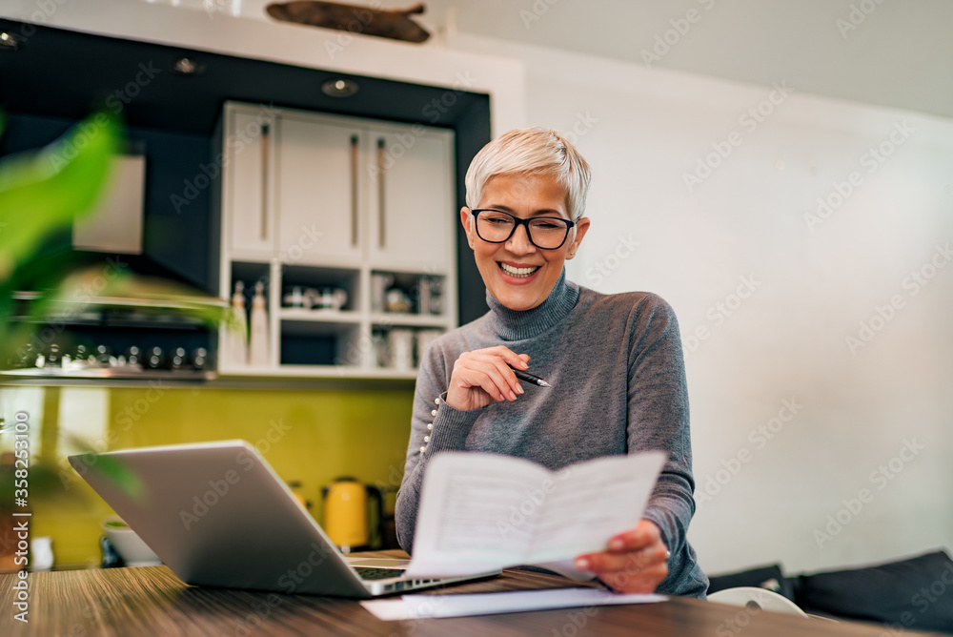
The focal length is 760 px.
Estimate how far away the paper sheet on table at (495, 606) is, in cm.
76.0
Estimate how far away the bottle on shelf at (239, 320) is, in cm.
264.5
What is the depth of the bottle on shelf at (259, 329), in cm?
270.3
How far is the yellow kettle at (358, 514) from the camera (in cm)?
282.6
